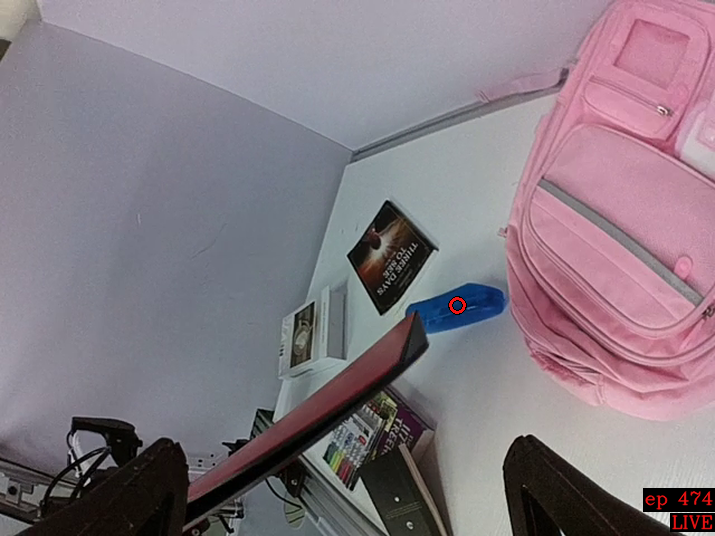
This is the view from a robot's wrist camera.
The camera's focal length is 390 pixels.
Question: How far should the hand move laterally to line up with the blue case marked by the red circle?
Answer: 13.4 cm to the right

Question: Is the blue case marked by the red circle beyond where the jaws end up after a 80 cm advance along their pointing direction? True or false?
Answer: false

